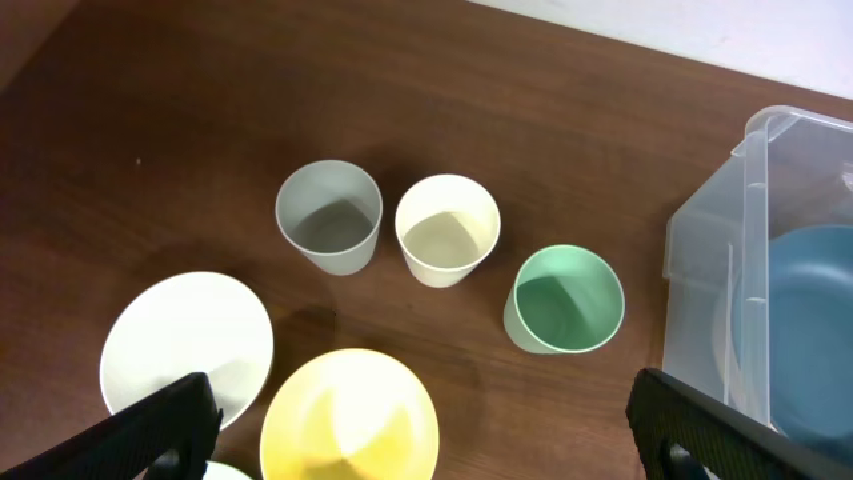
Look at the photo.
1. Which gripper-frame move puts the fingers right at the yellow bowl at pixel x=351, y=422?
Left: 2.3 inches, down: 7.9 inches, forward: 6.6 inches.
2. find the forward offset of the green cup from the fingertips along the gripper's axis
9.3 inches.
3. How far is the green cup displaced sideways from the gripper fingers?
Right: 4.6 inches.
